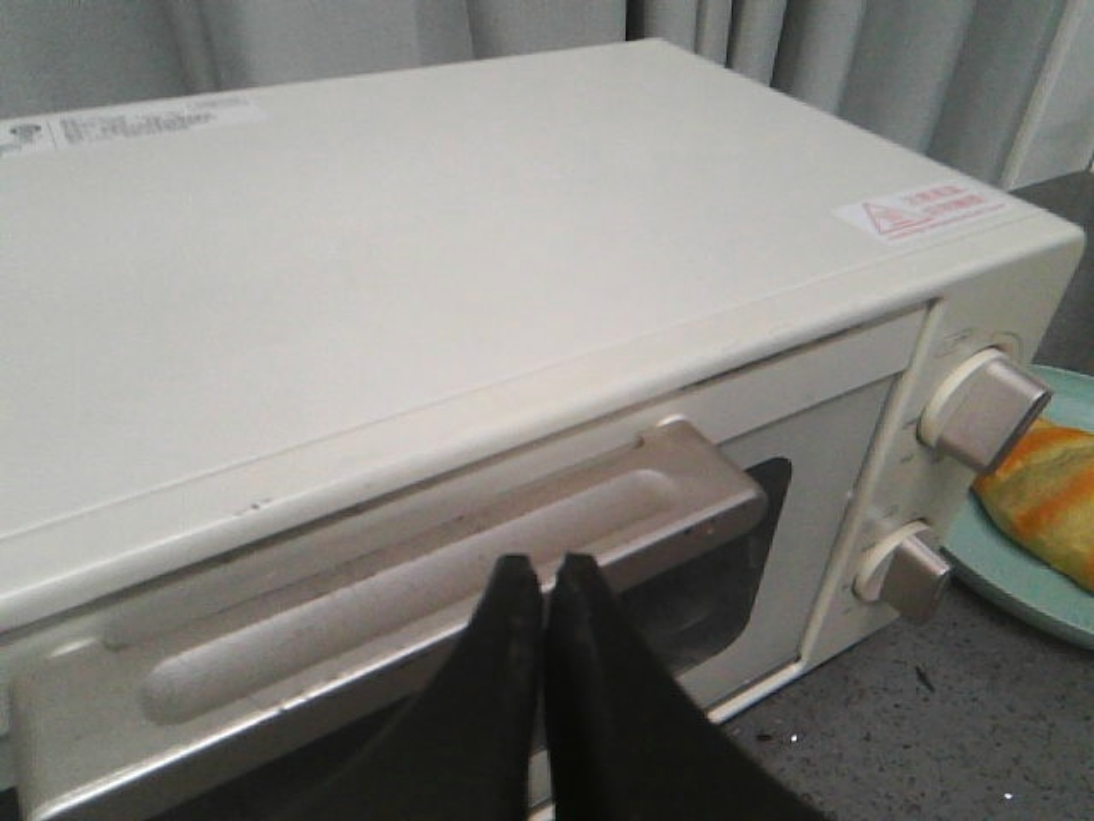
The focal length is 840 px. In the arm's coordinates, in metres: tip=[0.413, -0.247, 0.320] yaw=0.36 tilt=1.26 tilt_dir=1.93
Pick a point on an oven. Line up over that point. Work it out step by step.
Oven: at (359, 337)
Spot straight below the gripper: (543, 633)
Gap right in the picture ≈ -0.038 m
Gap up in the picture ≈ 0.070 m
Picture right, in the arm's axes = (cos(yaw), sin(yaw)) = (cos(0.36), sin(0.36)) = (0.936, 0.352)
Picture up, in the arm's axes = (-sin(yaw), cos(yaw)) = (-0.352, 0.936)
Move = gap right × picture right + gap up × picture up = -0.038 × (0.936, 0.352) + 0.070 × (-0.352, 0.936) = (-0.060, 0.052) m
Target = tip + move = (0.413, -0.247) + (-0.060, 0.052) = (0.353, -0.195) m
Length of the move = √((-0.060)² + 0.052²) = 0.079 m
Lined up already (within 0.02 m)? 0.079 ≥ 0.02, so no
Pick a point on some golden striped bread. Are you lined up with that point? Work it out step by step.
Golden striped bread: at (1038, 496)
Spot straight below the gripper: (543, 633)
Gap right in the picture ≈ 0.241 m
Gap up in the picture ≈ 0.206 m
Picture right, in the arm's axes = (cos(yaw), sin(yaw)) = (cos(0.36), sin(0.36)) = (0.936, 0.352)
Picture up, in the arm's axes = (-sin(yaw), cos(yaw)) = (-0.352, 0.936)
Move = gap right × picture right + gap up × picture up = 0.241 × (0.936, 0.352) + 0.206 × (-0.352, 0.936) = (0.153, 0.278) m
Target = tip + move = (0.413, -0.247) + (0.153, 0.278) = (0.566, 0.031) m
Length of the move = √(0.153² + 0.278²) = 0.317 m
Lined up (within 0.02 m)? 0.317 ≥ 0.02, so no
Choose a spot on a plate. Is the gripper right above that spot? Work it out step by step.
Plate: at (997, 568)
Spot straight below the gripper: (543, 633)
Gap right in the picture ≈ 0.222 m
Gap up in the picture ≈ 0.183 m
Picture right, in the arm's axes = (cos(yaw), sin(yaw)) = (cos(0.36), sin(0.36)) = (0.936, 0.352)
Picture up, in the arm's axes = (-sin(yaw), cos(yaw)) = (-0.352, 0.936)
Move = gap right × picture right + gap up × picture up = 0.222 × (0.936, 0.352) + 0.183 × (-0.352, 0.936) = (0.143, 0.249) m
Target = tip + move = (0.413, -0.247) + (0.143, 0.249) = (0.556, 0.002) m
Length of the move = √(0.143² + 0.249²) = 0.287 m
Lined up (within 0.02 m)? 0.287 ≥ 0.02, so no
